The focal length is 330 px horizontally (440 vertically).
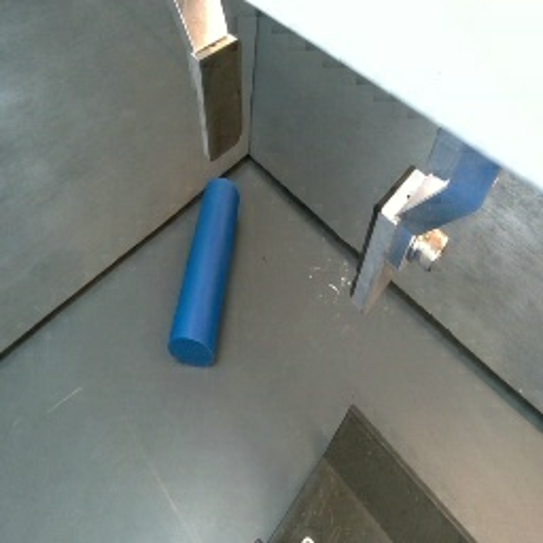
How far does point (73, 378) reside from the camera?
0.978 feet

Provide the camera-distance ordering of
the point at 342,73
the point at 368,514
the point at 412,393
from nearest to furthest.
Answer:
the point at 368,514 < the point at 412,393 < the point at 342,73

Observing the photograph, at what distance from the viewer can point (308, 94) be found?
38.6 centimetres

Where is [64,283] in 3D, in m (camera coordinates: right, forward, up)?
(-0.198, 0.326, -0.007)

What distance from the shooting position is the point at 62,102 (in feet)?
1.043

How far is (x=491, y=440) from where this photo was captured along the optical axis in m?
0.274

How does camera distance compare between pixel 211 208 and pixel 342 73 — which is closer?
pixel 211 208

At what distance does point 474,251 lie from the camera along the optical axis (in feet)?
0.987

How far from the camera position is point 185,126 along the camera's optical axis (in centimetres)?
38.3

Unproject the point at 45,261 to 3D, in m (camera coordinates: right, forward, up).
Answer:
(-0.211, 0.317, 0.009)

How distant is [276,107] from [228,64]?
29.0cm

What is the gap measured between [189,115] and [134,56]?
0.071 metres

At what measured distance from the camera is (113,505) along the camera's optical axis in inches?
9.89

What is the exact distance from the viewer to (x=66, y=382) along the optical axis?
296 millimetres

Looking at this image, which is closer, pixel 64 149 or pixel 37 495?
pixel 37 495

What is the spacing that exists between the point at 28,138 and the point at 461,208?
1.167ft

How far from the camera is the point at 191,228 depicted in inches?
15.07

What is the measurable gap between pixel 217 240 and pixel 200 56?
0.649 feet

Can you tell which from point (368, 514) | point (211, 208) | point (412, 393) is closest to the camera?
point (368, 514)

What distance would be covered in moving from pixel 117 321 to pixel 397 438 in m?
0.269

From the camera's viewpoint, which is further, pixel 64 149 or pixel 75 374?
pixel 64 149

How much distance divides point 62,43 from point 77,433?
0.272m

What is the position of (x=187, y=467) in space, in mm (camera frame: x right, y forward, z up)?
(-62, 264, -116)
